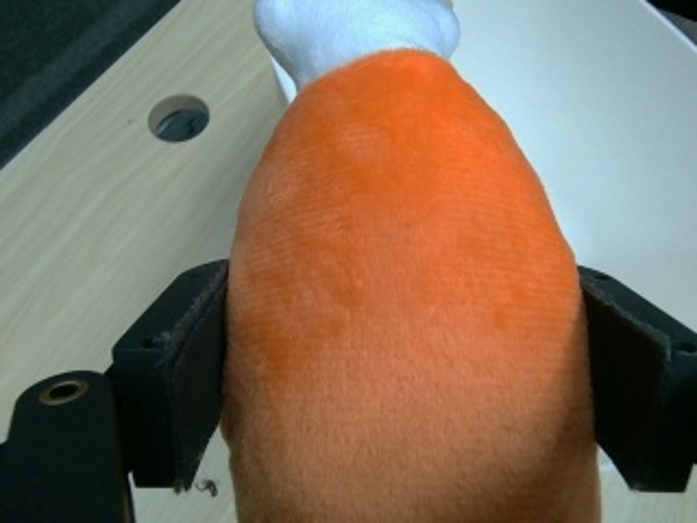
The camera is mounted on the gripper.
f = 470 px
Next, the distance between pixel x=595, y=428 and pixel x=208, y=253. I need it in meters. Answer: 0.293
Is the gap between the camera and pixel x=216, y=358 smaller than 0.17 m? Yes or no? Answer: yes
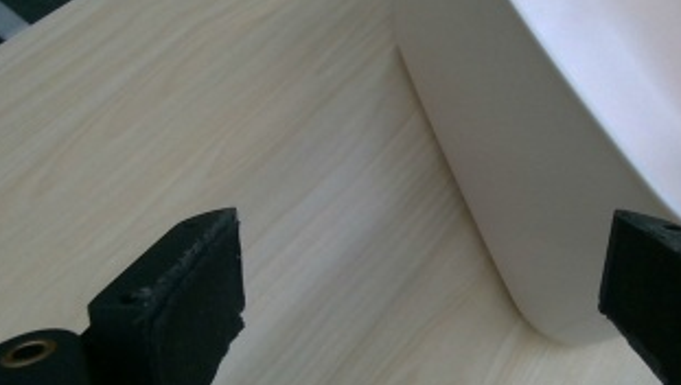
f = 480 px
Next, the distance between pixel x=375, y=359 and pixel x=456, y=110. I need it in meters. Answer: 0.133
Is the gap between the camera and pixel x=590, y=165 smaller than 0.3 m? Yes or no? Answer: yes
